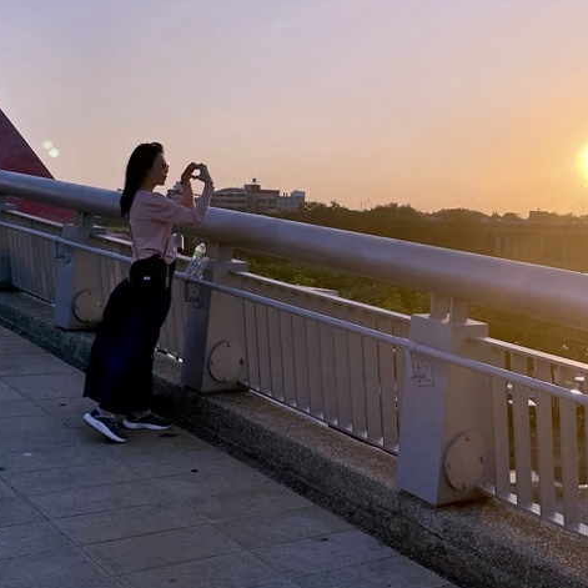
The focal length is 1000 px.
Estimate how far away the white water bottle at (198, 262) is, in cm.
534.4
